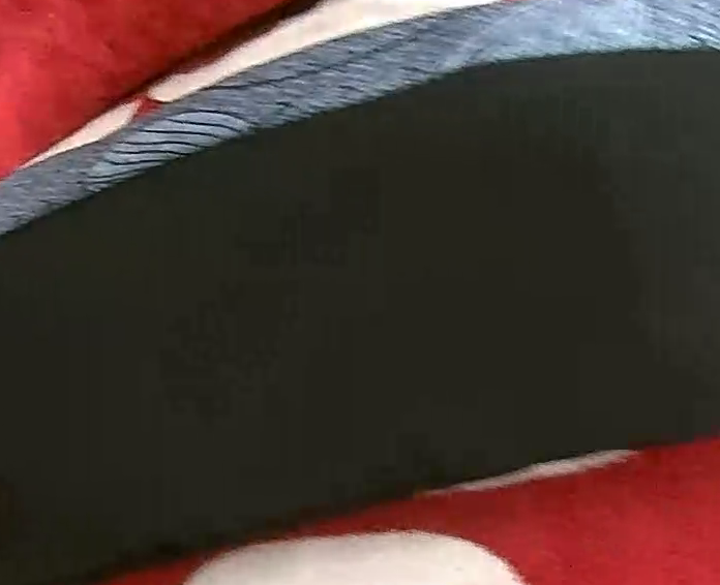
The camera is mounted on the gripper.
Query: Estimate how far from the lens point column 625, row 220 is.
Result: Around 17.0 cm.
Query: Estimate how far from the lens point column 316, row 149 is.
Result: Around 21.2 cm.
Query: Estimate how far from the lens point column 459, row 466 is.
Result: Around 16.8 cm.
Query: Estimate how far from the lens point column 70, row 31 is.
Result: Around 25.9 cm.
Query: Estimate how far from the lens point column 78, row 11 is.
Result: Around 24.9 cm.
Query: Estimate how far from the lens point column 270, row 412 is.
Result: Around 19.1 cm.
